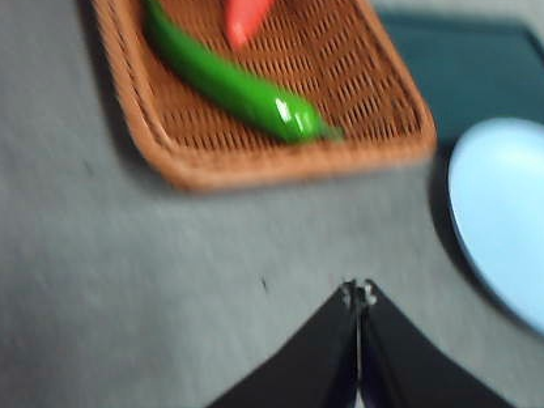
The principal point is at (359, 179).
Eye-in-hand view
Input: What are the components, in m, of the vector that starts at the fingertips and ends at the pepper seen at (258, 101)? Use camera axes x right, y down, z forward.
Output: -0.063, -0.076, 0.240
